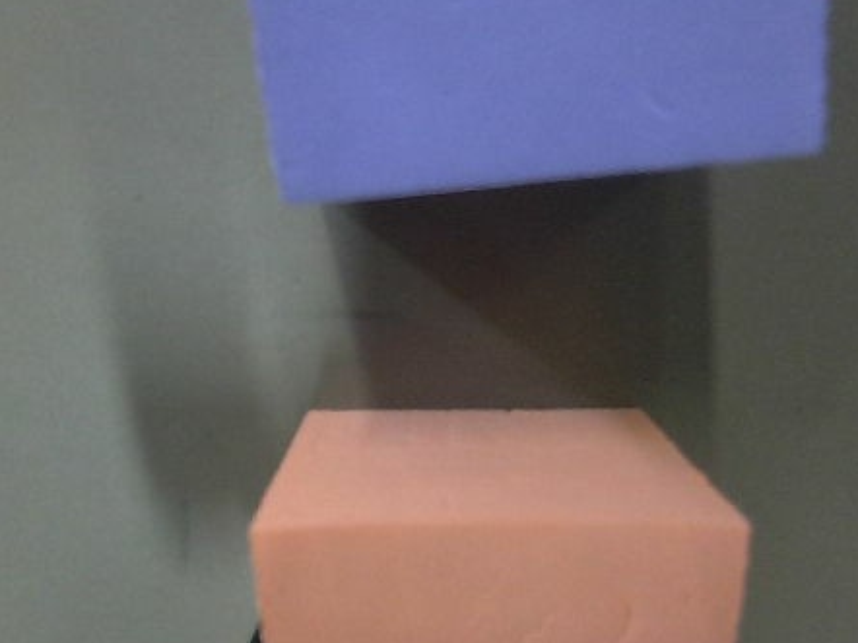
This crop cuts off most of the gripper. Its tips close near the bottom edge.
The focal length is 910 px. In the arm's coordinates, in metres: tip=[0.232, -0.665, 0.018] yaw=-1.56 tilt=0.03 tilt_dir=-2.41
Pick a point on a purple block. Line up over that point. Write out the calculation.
Purple block: at (426, 67)
Where the gripper would land: (483, 629)
Gap right in the picture ≈ -0.009 m
Gap up in the picture ≈ 0.087 m
Picture right, in the arm's axes = (cos(yaw), sin(yaw)) = (cos(-1.56), sin(-1.56)) = (0.011, -1.000)
Picture up, in the arm's axes = (-sin(yaw), cos(yaw)) = (1.000, 0.011)
Move = gap right × picture right + gap up × picture up = -0.009 × (0.011, -1.000) + 0.087 × (1.000, 0.011) = (0.087, 0.010) m
Goal = tip + move = (0.232, -0.665) + (0.087, 0.010) = (0.319, -0.655) m
Length of the move = √(0.087² + 0.010²) = 0.088 m
Lined up before moving (within 0.02 m)? 0.088 ≥ 0.02, so no
